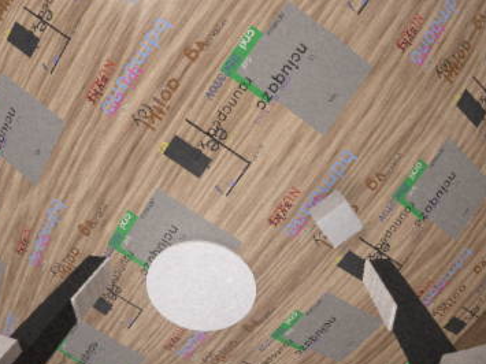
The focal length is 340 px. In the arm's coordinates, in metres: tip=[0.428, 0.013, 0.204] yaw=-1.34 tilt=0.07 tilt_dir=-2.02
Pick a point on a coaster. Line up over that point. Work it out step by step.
Coaster: pixel (202, 285)
Going straight down, the gripper lands at: (236, 180)
Error right in the image ≈ -0.033 m
Error up in the image ≈ -0.097 m
Image right, in the arm's axes = (cos(yaw), sin(yaw)) = (cos(-1.34), sin(-1.34)) = (0.229, -0.973)
Image up, in the arm's axes = (-sin(yaw), cos(yaw)) = (0.973, 0.229)
Move = error right * image right + error up * image up = -0.033 * (0.229, -0.973) + (-0.097) * (0.973, 0.229) = (-0.102, 0.010) m
Goal = tip + move = (0.428, 0.013) + (-0.102, 0.010) = (0.326, 0.023) m
Distance to move = sqrt((-0.102)^2 + 0.010^2) = 0.102 m
Lined up already (within 0.02 m)? 0.102 >= 0.02, so no
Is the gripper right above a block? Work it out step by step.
Block: pixel (336, 218)
Going straight down, the gripper lands at: (236, 180)
Error right in the image ≈ 0.075 m
Error up in the image ≈ -0.024 m
Image right, in the arm's axes = (cos(yaw), sin(yaw)) = (cos(-1.34), sin(-1.34)) = (0.229, -0.973)
Image up, in the arm's axes = (-sin(yaw), cos(yaw)) = (0.973, 0.229)
Move = error right * image right + error up * image up = 0.075 * (0.229, -0.973) + (-0.024) * (0.973, 0.229) = (-0.006, -0.078) m
Goal = tip + move = (0.428, 0.013) + (-0.006, -0.078) = (0.422, -0.065) m
Distance to move = sqrt((-0.006)^2 + (-0.078)^2) = 0.078 m
Lined up (within 0.02 m)? 0.078 >= 0.02, so no
